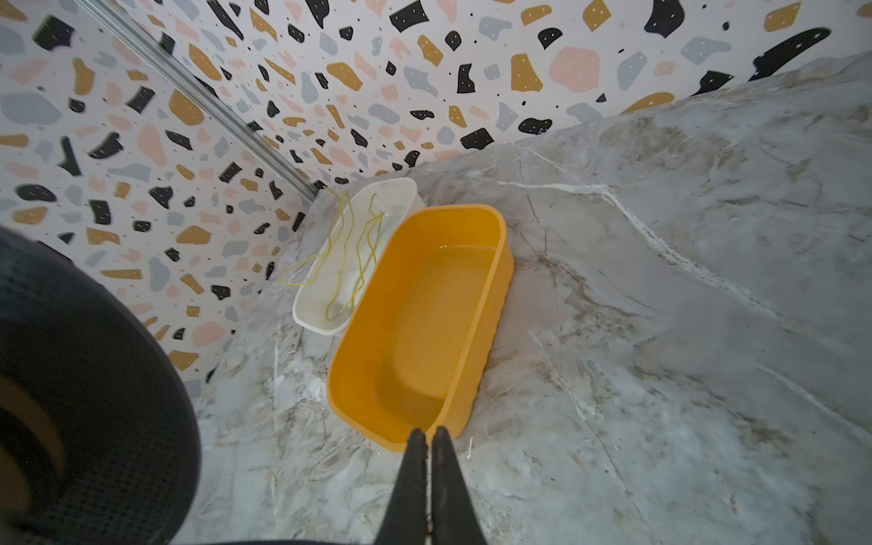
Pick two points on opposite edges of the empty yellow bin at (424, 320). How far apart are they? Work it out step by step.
Real size ≈ 24.5 cm
Edges: (382, 447), (458, 204)
Apparent size = √((458 - 382)² + (447 - 204)²) = 255 px
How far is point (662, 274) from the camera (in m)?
0.27
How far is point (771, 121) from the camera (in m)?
0.28
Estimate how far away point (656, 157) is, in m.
0.32
